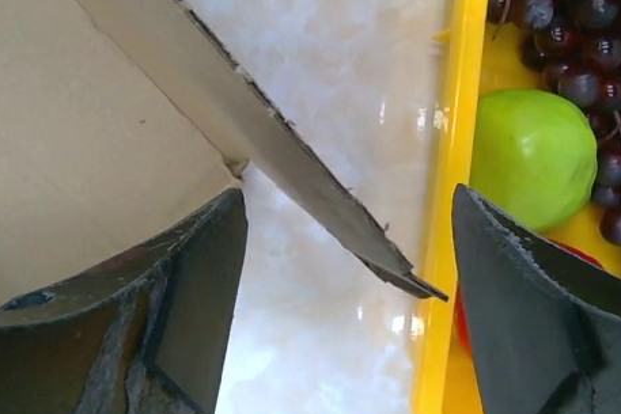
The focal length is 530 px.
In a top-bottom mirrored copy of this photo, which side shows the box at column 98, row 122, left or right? Left
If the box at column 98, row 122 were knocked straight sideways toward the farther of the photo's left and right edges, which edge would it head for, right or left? Right
